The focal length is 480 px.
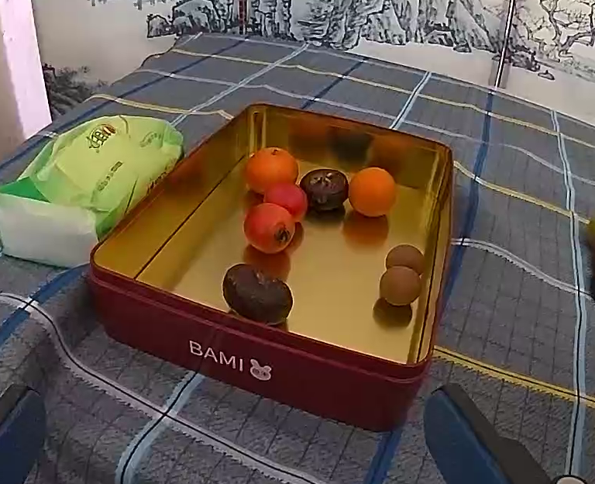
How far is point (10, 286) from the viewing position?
0.885 ft

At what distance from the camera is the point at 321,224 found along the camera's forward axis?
0.355m

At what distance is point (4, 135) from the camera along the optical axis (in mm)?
971

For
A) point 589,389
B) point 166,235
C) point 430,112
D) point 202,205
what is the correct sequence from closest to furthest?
1. point 589,389
2. point 166,235
3. point 202,205
4. point 430,112

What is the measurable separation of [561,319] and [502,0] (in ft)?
2.230

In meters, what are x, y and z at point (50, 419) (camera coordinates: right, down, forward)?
(-0.119, 0.088, 0.200)

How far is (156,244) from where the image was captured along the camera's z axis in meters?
0.299

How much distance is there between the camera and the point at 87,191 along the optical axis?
267 mm

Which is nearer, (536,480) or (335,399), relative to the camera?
(536,480)

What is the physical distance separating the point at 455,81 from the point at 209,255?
55.3 cm

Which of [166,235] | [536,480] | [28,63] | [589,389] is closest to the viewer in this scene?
[536,480]

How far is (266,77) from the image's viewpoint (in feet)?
2.005

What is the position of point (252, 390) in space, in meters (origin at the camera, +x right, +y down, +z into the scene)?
(-0.021, 0.074, 0.230)

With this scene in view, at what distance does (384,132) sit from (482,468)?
33.2 cm

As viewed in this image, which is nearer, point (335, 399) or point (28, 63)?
point (335, 399)

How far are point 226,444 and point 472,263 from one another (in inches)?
8.52

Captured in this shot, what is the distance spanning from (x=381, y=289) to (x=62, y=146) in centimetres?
22.7

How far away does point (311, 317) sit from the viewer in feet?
0.920

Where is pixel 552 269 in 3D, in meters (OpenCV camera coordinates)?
(0.200, 0.020, 0.335)

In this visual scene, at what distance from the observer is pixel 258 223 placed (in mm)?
302

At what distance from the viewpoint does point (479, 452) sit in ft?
0.264

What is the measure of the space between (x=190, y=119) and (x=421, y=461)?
40.1 cm

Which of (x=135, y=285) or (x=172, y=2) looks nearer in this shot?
(x=135, y=285)
